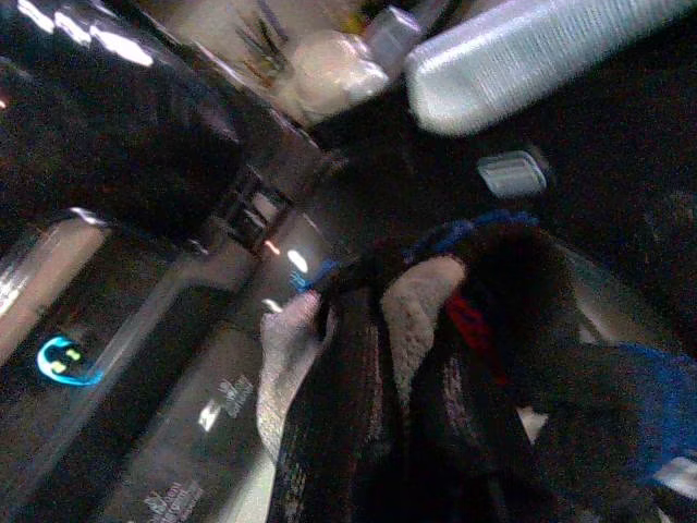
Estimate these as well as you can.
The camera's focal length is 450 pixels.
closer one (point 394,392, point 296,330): point 394,392
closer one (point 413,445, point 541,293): point 413,445
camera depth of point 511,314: 0.084m
